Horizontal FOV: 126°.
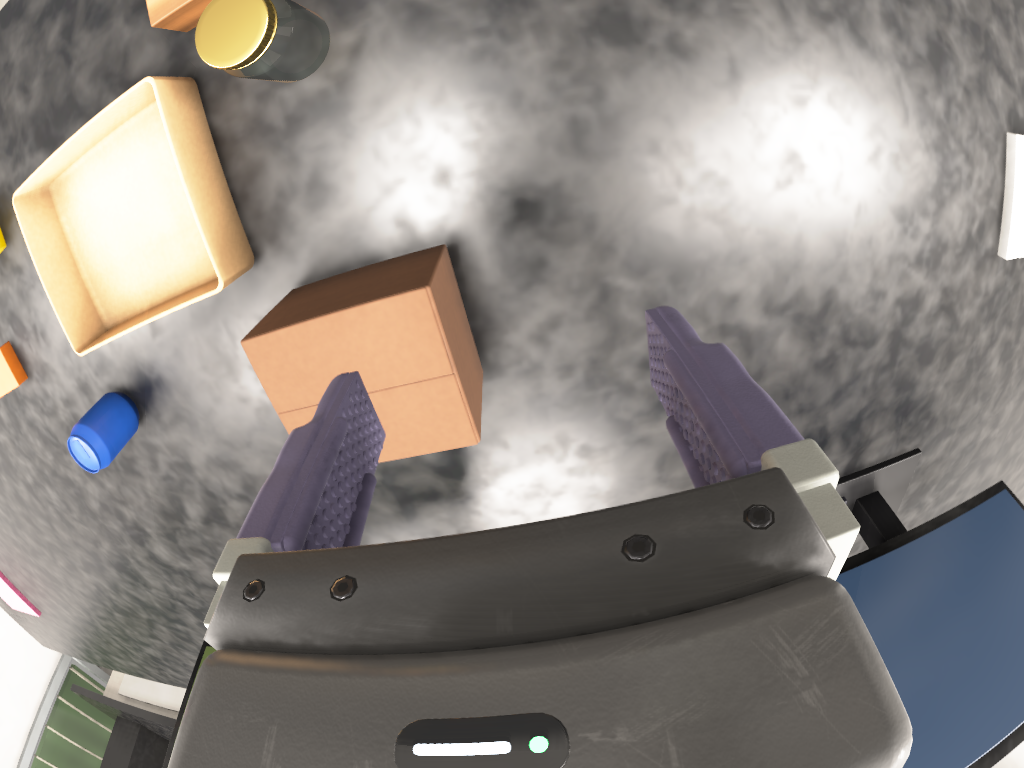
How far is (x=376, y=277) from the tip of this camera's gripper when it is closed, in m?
0.20

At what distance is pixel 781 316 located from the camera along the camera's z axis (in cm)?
39.1

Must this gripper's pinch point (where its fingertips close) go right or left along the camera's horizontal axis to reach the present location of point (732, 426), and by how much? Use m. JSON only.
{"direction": "right", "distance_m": 0.047}

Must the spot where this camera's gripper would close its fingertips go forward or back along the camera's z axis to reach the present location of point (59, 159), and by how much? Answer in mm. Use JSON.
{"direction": "forward", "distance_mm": 79}

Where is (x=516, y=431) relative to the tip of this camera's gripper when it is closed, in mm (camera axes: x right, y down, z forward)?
(6, 48, 295)

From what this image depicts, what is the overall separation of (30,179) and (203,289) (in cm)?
22.2

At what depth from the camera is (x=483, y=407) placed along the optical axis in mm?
433

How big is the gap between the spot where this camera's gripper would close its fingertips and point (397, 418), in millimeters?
178

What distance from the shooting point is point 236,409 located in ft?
1.39

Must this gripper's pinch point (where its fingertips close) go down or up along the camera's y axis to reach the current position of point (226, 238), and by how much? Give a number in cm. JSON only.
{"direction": "up", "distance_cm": 11.0}

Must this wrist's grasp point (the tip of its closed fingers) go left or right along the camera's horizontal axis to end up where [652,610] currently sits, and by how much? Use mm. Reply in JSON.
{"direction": "right", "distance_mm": 19}

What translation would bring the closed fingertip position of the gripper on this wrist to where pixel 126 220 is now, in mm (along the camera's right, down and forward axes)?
(-352, -148, 154)

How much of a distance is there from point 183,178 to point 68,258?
8.65 inches

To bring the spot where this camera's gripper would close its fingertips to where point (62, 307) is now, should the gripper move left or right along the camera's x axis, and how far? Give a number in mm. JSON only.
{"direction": "left", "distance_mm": 433}

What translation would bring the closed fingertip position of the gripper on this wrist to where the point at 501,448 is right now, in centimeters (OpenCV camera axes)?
(-0.9, 6.6, 30.6)

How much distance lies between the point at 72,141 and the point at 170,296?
17.7cm

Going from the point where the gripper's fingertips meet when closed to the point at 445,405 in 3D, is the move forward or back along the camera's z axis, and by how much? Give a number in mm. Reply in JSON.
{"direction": "forward", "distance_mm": 155}

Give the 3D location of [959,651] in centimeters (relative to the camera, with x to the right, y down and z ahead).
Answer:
(49.4, 29.5, 28.2)

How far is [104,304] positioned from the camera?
347 millimetres

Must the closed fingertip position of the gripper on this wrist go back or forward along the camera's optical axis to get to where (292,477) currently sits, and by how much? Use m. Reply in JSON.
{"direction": "back", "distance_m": 0.049}
